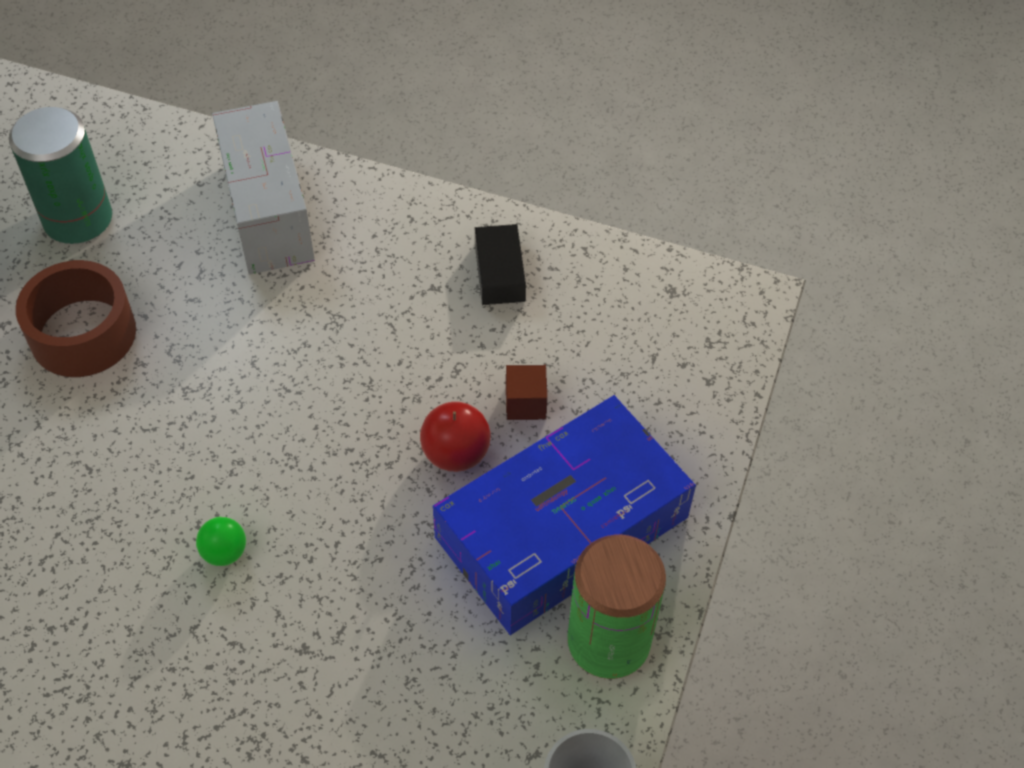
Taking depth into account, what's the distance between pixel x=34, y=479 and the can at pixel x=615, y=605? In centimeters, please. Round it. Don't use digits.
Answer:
fifty-two centimetres
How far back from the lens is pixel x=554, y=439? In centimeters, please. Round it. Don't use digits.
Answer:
one hundred sixteen centimetres
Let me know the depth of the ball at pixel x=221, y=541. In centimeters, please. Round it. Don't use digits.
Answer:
one hundred twelve centimetres
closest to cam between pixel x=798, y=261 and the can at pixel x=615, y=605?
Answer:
the can at pixel x=615, y=605
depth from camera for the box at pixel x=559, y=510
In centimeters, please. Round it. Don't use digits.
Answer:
one hundred twelve centimetres
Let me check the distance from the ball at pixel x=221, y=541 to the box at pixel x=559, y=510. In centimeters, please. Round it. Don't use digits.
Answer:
twenty-seven centimetres
